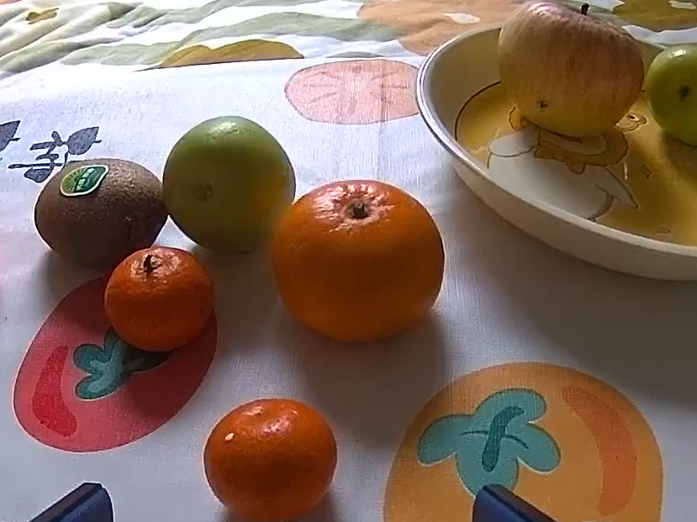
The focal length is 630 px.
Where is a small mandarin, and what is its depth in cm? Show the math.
Pixel: (271, 460)
Opposite edges: (203, 461), (337, 461)
Size in pixels = 337 − 203 = 134 px
Real size ≈ 3.7 cm
Distance = focal length × real size ÷ size in pixels = 630 × 3.7 ÷ 134 = 17.4 cm
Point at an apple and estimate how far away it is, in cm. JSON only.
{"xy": [570, 65], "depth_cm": 23.6}
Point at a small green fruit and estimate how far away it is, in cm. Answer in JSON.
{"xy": [694, 94], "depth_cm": 24.2}
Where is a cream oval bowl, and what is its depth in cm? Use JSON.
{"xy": [524, 197], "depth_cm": 20.7}
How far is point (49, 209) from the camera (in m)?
0.24
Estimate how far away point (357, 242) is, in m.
0.19
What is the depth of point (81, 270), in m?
0.26
